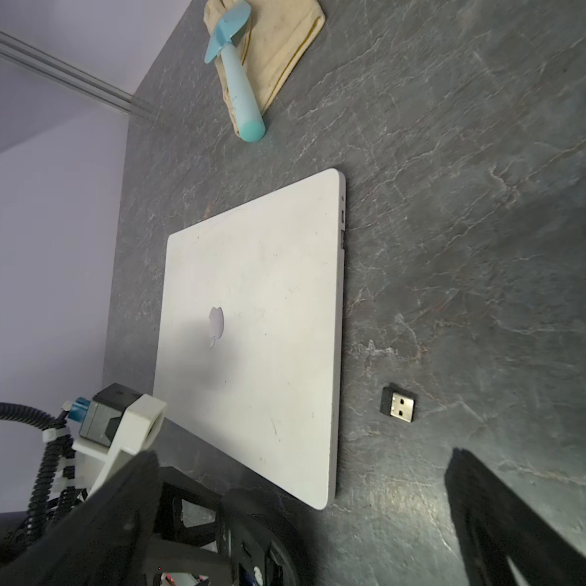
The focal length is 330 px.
Prompt: does the gripper need to shift left to line up with the black receiver at x=398, y=403
Return a boolean.
Response: false

Prompt: Compute the lateral displacement of the laptop at x=249, y=325 from the center of the fingertips.
Response: 4.6 cm to the left

Prompt: distance camera the black receiver at x=398, y=403
Response: 18.6 cm

Prompt: Find the depth of the laptop at x=249, y=325.
Response: 28.3 cm

